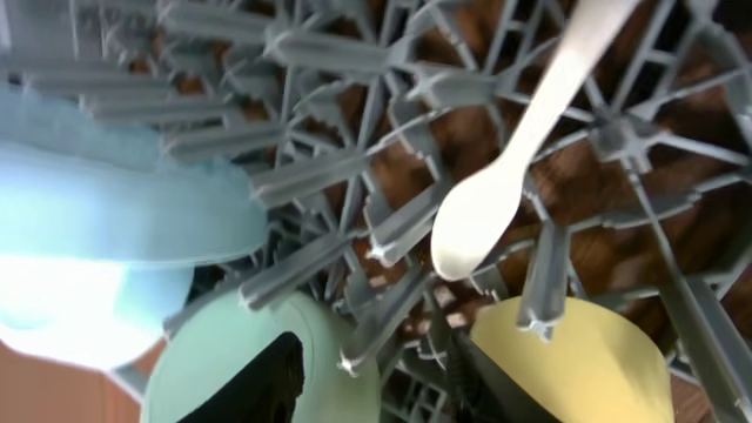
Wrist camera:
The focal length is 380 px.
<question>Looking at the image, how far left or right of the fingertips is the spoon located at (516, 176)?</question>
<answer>right 5.7 cm</answer>
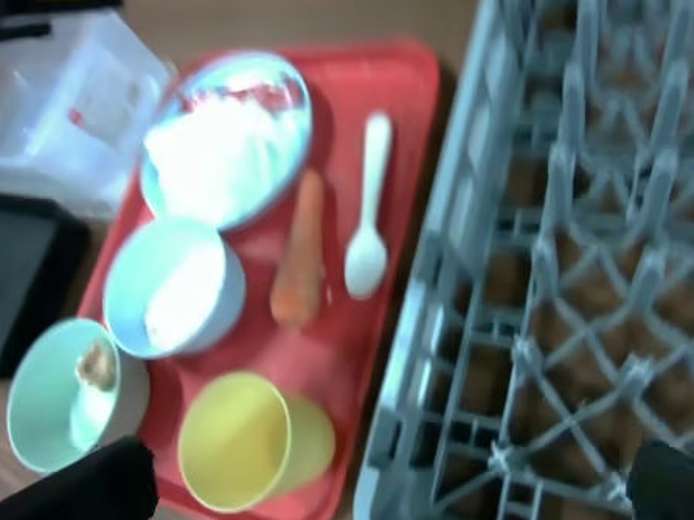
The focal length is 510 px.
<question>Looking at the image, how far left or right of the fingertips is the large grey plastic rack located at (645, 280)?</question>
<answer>right 12.7 cm</answer>
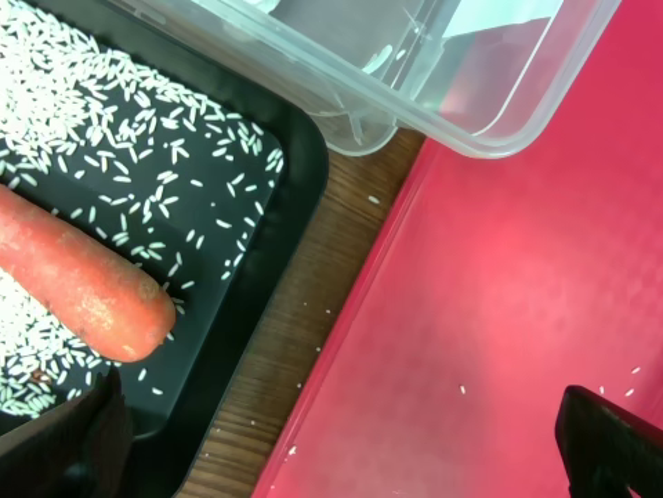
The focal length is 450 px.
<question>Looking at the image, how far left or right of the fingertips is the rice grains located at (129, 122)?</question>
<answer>left 8.8 cm</answer>
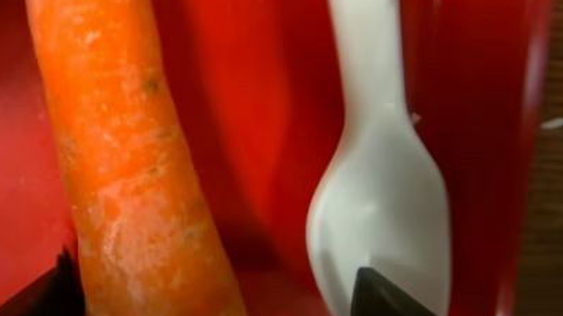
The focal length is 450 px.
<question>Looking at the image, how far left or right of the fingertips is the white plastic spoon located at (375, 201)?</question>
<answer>right 3.4 cm</answer>
